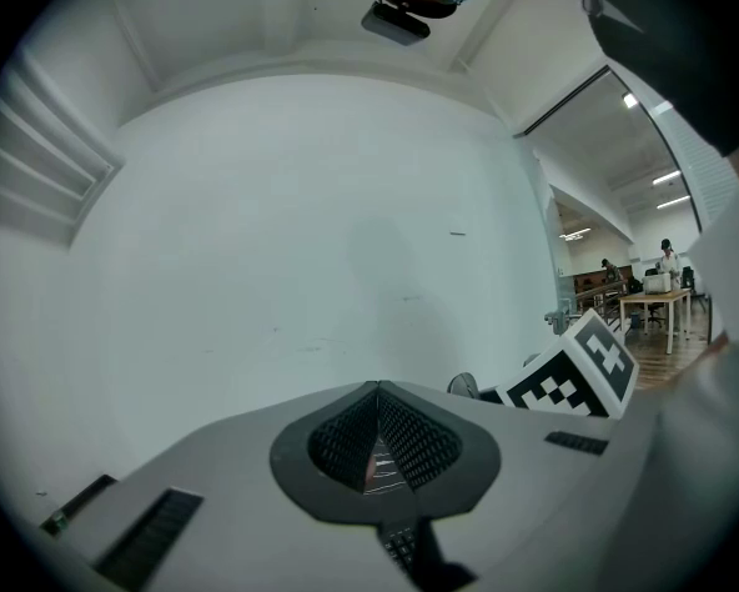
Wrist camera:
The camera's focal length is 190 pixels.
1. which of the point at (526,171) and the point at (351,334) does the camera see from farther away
Looks like the point at (526,171).
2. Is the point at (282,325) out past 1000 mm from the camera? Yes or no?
no
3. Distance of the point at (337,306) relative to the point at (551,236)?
Straight line: 1493 mm.
